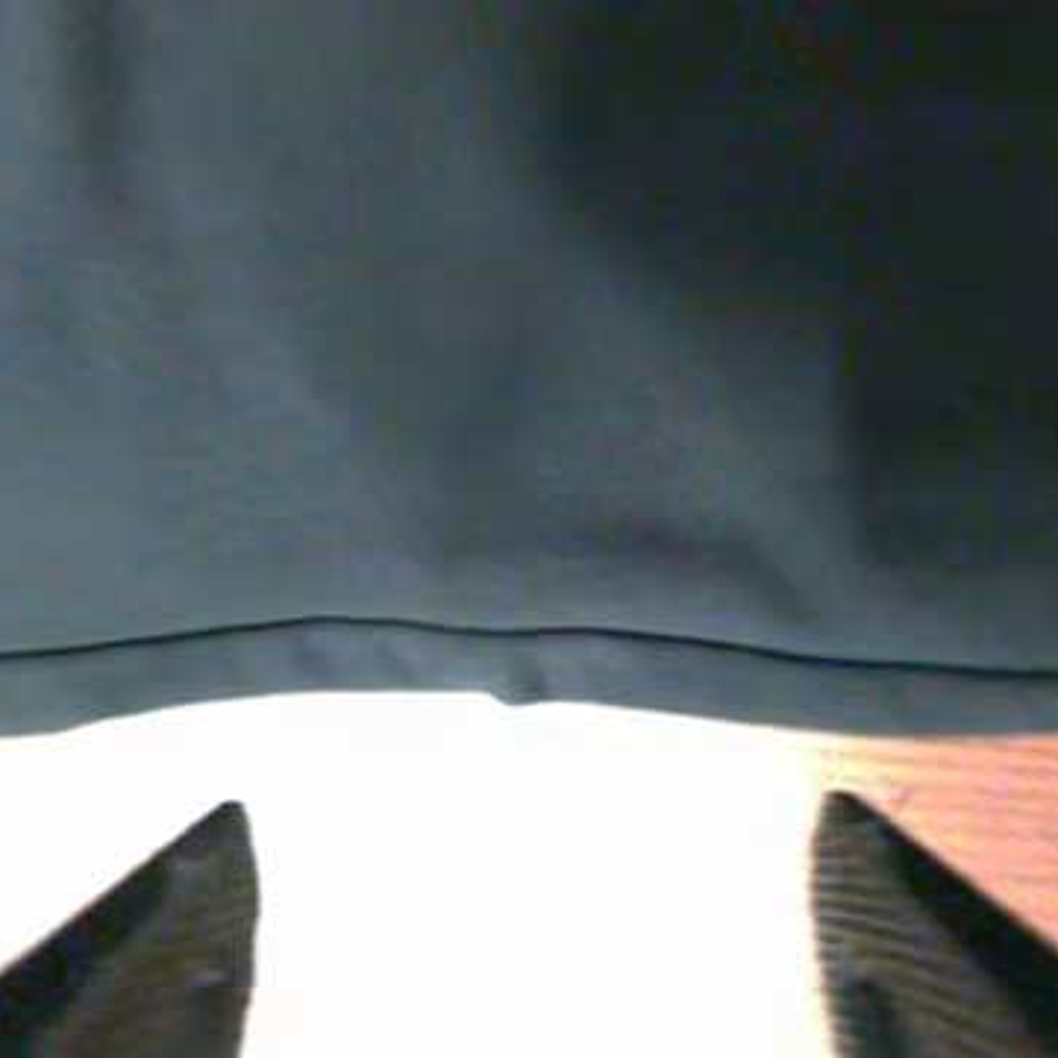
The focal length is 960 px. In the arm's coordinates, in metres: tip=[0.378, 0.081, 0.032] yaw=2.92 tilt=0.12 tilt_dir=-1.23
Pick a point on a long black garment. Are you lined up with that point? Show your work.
Long black garment: pixel (827, 365)
Spot straight below the gripper: (551, 662)
Error right in the image ≈ 0.034 m
Error up in the image ≈ 0.045 m
Image right, in the arm's axes = (cos(yaw), sin(yaw)) = (cos(2.92), sin(2.92)) = (-0.976, 0.220)
Image up, in the arm's axes = (-sin(yaw), cos(yaw)) = (-0.220, -0.976)
Move = error right * image right + error up * image up = 0.034 * (-0.976, 0.220) + 0.045 * (-0.220, -0.976) = (-0.043, -0.036) m
Goal = tip + move = (0.378, 0.081) + (-0.043, -0.036) = (0.335, 0.045) m
Length of the move = sqrt((-0.043)^2 + (-0.036)^2) = 0.056 m
Lined up (within 0.02 m)? 0.056 >= 0.02, so no
